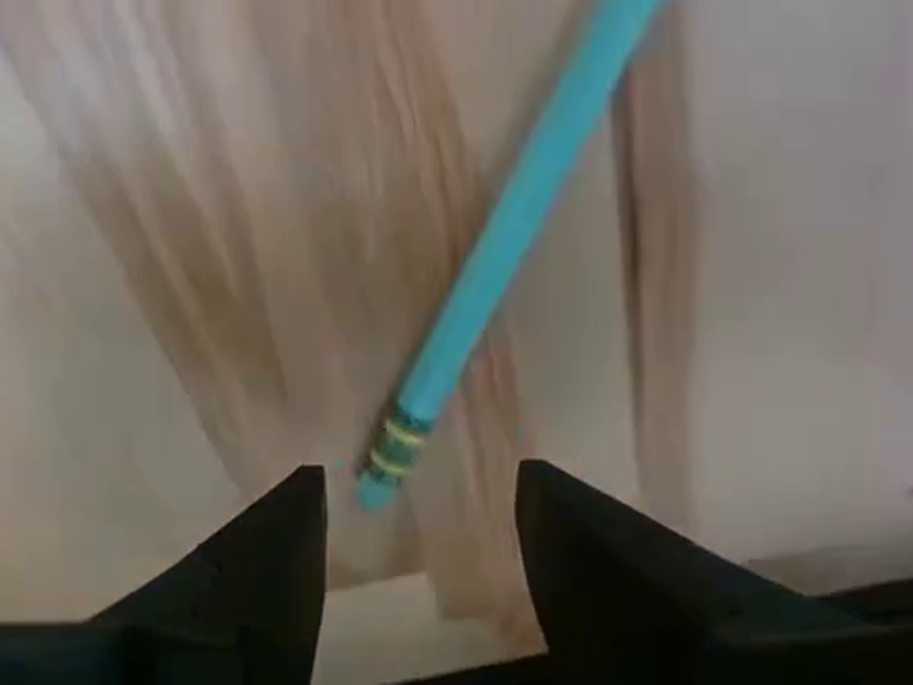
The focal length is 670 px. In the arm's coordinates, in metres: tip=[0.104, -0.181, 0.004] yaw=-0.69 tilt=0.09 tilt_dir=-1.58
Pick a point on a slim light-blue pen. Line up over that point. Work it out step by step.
Slim light-blue pen: at (521, 227)
Spot straight below the gripper: (411, 451)
Gap right in the picture ~ 0.017 m
Gap up in the picture ~ 0.040 m
Picture right, in the arm's axes = (cos(yaw), sin(yaw)) = (cos(-0.69), sin(-0.69)) = (0.771, -0.637)
Picture up, in the arm's axes = (-sin(yaw), cos(yaw)) = (0.637, 0.771)
Move = gap right * picture right + gap up * picture up = 0.017 * (0.771, -0.637) + 0.040 * (0.637, 0.771) = (0.039, 0.020) m
New position = tip + move = (0.104, -0.181) + (0.039, 0.020) = (0.143, -0.161) m
Length of the move = sqrt(0.039**2 + 0.020**2) = 0.044 m
Lined up before moving (within 0.02 m)? 0.044 >= 0.02, so no
